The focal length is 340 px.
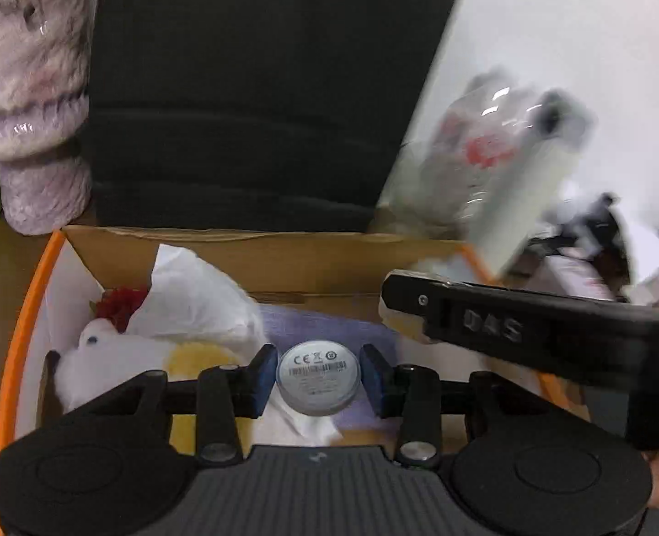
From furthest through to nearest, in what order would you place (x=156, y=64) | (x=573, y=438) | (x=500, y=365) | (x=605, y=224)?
1. (x=605, y=224)
2. (x=500, y=365)
3. (x=156, y=64)
4. (x=573, y=438)

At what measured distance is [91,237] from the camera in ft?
0.621

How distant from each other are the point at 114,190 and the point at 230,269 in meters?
0.128

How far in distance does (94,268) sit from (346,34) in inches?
9.62

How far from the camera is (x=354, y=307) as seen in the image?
0.919ft

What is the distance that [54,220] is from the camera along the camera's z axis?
0.248m

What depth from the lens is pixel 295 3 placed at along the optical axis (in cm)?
17.7

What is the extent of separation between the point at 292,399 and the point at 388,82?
0.219 m

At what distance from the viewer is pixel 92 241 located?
0.192 m

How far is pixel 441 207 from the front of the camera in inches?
15.61

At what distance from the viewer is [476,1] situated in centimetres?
26.0

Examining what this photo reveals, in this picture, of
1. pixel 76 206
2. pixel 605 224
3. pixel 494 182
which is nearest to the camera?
pixel 76 206

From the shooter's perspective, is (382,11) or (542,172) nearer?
(382,11)

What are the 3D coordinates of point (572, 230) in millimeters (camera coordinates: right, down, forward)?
(449, -70, 510)

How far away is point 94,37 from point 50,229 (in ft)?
0.620

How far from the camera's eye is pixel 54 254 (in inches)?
6.41

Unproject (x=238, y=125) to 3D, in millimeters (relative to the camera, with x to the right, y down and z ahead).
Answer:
(-67, -106, 232)

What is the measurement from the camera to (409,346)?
0.237 meters

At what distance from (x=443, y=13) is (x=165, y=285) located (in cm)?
25.6

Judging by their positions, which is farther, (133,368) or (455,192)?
(455,192)

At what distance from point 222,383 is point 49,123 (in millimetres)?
257

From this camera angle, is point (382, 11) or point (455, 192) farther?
point (455, 192)

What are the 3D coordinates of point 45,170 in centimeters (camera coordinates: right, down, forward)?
(-24.9, -8.6, 21.4)
